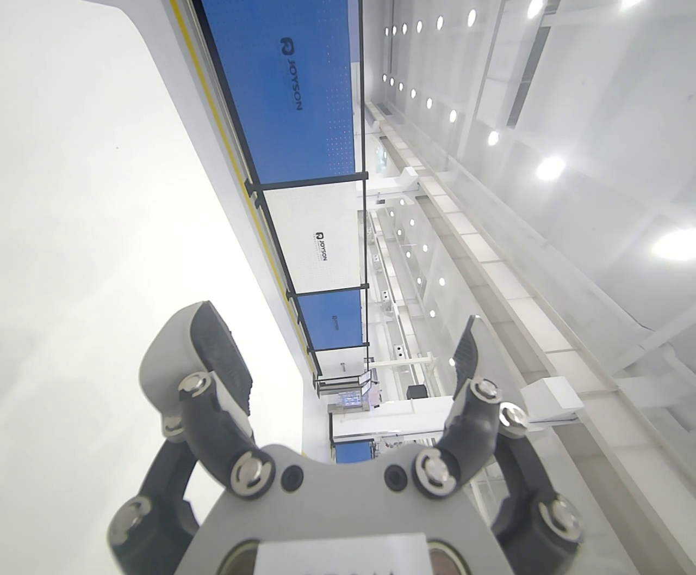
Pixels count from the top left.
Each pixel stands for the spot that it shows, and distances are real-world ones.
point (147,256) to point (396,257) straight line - 626.8 centimeters
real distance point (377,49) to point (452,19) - 320.8 centimeters
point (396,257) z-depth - 621.5 centimeters
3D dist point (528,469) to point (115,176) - 31.9 centimeters
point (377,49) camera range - 672.9 centimeters
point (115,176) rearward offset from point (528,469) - 14.0 centimeters
